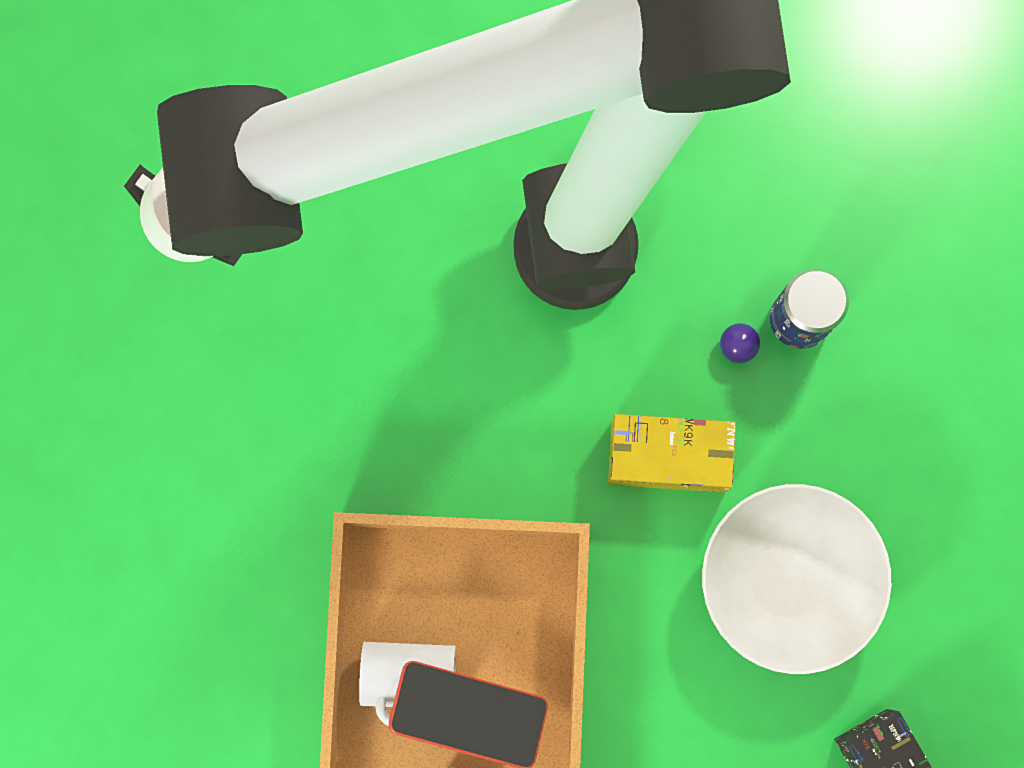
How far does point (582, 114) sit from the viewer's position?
85.14 inches

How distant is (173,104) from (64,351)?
0.684 meters

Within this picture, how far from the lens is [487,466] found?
2115mm

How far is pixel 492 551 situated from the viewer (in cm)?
210.0

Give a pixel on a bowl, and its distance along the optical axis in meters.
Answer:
(796, 579), 2.095 meters

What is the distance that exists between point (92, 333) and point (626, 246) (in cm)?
58.5

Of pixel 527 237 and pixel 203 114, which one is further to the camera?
pixel 527 237

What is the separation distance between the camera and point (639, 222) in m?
2.147

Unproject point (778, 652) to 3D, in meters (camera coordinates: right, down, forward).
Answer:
(0.275, 0.277, 2.062)

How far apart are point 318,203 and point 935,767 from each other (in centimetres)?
88.0

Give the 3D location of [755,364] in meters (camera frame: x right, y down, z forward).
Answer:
(0.259, -0.021, 2.128)

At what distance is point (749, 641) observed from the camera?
6.767 ft

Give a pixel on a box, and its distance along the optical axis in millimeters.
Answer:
(672, 453), 2045 millimeters

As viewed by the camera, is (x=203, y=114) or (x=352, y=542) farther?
(x=352, y=542)

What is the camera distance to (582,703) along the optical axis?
200.9 cm

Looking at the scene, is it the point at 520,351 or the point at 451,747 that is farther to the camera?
the point at 520,351

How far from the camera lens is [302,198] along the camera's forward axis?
4.943 ft

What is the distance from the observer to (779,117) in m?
2.161

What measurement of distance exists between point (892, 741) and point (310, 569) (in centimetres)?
62.2
